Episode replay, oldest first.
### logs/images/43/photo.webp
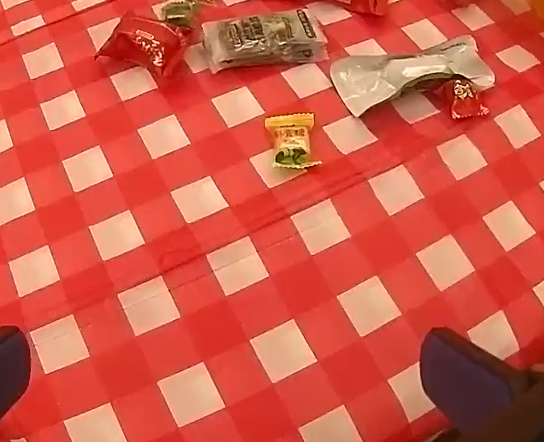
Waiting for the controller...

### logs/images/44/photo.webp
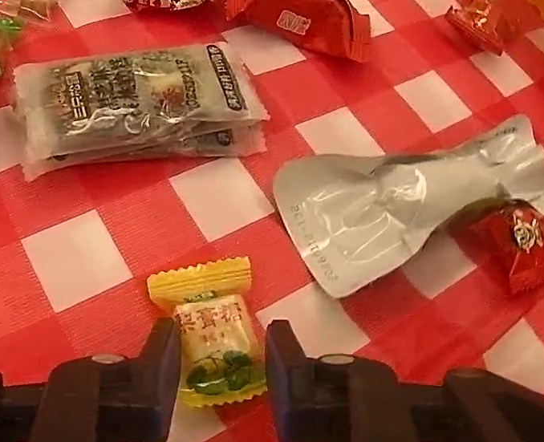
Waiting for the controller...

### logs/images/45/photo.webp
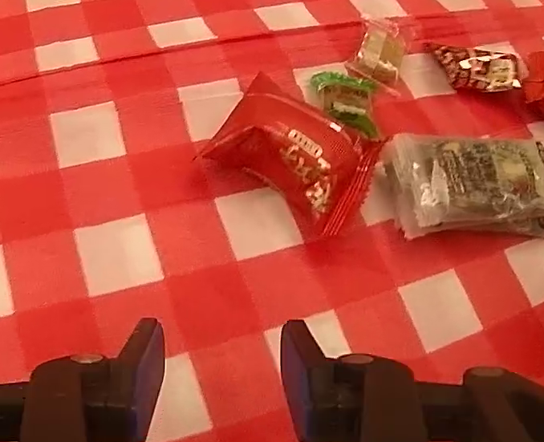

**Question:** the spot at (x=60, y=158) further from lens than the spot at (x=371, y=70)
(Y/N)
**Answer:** N

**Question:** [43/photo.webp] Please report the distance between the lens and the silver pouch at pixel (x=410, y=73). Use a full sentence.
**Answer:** The distance between the lens and the silver pouch at pixel (x=410, y=73) is 40.0 cm.

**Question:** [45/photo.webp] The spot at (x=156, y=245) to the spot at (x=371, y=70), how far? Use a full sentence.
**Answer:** The distance of the spot at (x=156, y=245) from the spot at (x=371, y=70) is about 13.1 cm.

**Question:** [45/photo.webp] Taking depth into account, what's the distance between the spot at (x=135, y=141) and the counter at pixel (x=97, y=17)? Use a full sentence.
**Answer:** The vector from the spot at (x=135, y=141) to the counter at pixel (x=97, y=17) has a length of 8.2 cm.

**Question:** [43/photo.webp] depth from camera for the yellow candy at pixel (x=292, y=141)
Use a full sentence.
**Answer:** The depth of the yellow candy at pixel (x=292, y=141) is 38.0 cm.

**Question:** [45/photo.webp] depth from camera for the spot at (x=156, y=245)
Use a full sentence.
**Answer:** The camera sees the spot at (x=156, y=245) at a depth of 21.9 cm.

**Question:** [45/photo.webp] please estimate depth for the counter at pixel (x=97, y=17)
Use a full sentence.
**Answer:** Seen from the camera, the counter at pixel (x=97, y=17) lies at a depth of 27.3 cm.

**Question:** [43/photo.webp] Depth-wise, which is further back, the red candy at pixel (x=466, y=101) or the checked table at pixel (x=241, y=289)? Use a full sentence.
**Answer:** Looking at the red candy at pixel (x=466, y=101) and the checked table at pixel (x=241, y=289), the one further back is the red candy.

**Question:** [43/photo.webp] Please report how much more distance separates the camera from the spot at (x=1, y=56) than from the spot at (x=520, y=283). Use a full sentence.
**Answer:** Relative to the spot at (x=520, y=283), the spot at (x=1, y=56) is further back by 7.6 cm.

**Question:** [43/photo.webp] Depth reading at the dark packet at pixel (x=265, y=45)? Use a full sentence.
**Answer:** The range from the camera to the dark packet at pixel (x=265, y=45) is 41.2 cm.

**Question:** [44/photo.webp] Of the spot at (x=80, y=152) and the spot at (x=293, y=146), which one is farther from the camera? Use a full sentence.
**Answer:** Comparing the spot at (x=293, y=146) with the spot at (x=80, y=152), the object at greater depth is the spot at (x=293, y=146).

